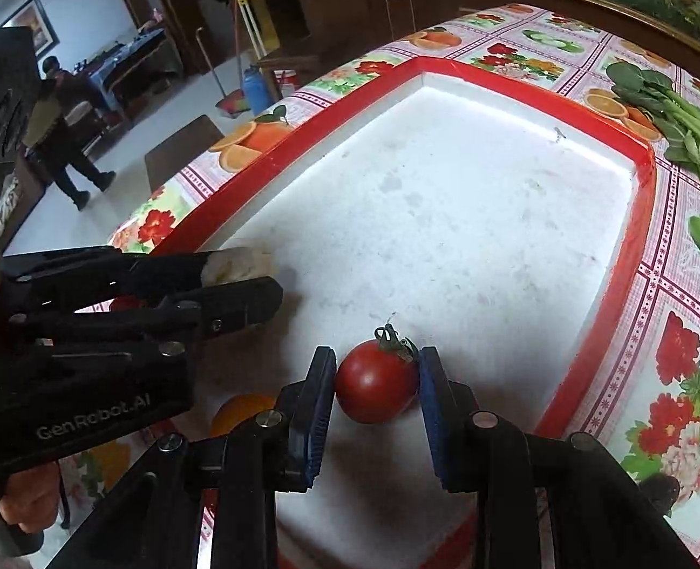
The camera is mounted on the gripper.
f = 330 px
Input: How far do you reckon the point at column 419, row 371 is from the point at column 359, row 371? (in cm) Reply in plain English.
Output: The distance is about 2.2 cm.
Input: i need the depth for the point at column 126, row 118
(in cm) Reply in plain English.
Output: Close to 245.2 cm.
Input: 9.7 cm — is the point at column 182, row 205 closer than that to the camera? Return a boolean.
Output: false
